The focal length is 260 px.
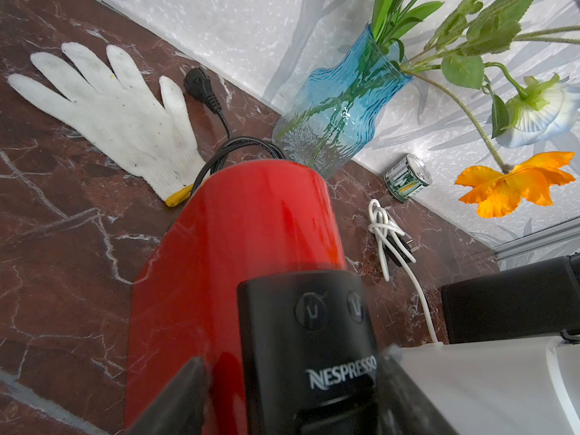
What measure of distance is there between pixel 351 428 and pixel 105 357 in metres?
0.221

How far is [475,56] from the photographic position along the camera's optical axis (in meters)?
0.280

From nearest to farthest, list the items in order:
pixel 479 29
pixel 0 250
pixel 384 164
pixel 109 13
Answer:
pixel 0 250 < pixel 479 29 < pixel 109 13 < pixel 384 164

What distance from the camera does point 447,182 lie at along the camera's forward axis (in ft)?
2.078

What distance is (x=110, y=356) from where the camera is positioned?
0.216 meters

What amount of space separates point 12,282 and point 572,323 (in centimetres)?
61.9

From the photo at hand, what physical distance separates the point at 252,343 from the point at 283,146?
0.368 m

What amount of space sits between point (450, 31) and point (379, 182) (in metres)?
0.321

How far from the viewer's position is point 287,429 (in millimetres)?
71

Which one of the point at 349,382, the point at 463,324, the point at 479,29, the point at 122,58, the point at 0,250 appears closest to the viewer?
the point at 349,382

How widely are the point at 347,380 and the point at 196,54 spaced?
1.613 ft

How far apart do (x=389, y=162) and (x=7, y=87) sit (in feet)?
1.932

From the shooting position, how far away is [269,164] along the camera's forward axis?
119mm

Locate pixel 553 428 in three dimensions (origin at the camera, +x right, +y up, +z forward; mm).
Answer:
(208, -157, 207)

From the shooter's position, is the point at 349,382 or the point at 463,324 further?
the point at 463,324

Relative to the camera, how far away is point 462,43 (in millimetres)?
282

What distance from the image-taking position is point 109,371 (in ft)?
0.694

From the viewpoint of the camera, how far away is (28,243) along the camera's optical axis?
217 mm

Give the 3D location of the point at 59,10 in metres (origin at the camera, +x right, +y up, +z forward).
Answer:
(-0.278, 0.234, 0.321)

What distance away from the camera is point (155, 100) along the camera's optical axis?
1.092 feet

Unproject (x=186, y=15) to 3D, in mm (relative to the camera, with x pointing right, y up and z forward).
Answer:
(-158, 287, 404)

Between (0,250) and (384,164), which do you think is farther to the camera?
(384,164)
